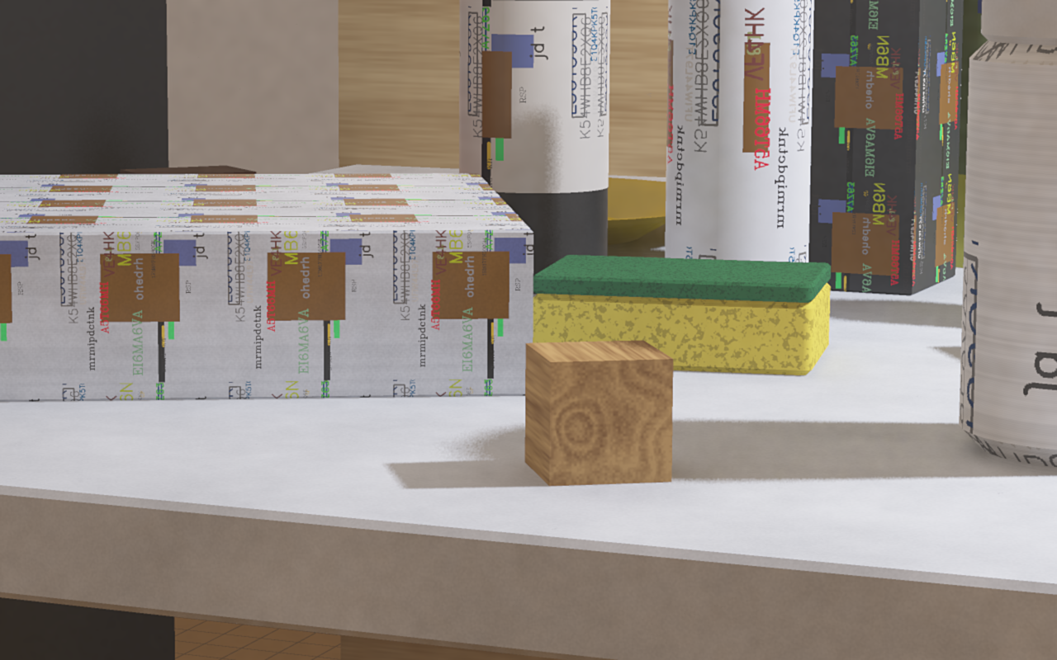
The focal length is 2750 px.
**Question:** Which is the closer of the two, the sponge at (691, 309) or the cube at (599, 412)? Format: JSON
**Answer:** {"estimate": "cube"}

**Question:** Where along the depth axis is point (806, 136), counting from the camera in millimetres? Format: JSON
**Answer:** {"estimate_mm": 1005}

**Question:** How do point (353, 517) and point (614, 133) compare, which is closer to the camera? Format: JSON
**Answer:** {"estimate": "point (353, 517)"}

**Question:** Estimate the extra distance from the camera to point (296, 138) compared with point (160, 247). Answer in millimetres. Format: JSON
**Answer:** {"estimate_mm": 3608}

**Question:** What is the depth value of point (392, 302) in millimetres? Format: JSON
**Answer:** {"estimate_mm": 844}

**Question:** please estimate depth for point (410, 186)
Answer in millimetres. Format: JSON
**Answer:** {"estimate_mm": 982}

**Question:** Next, the distance between the sponge at (691, 309) and the cube at (599, 412). Answer in millimetres. Format: JSON
**Answer:** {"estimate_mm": 186}

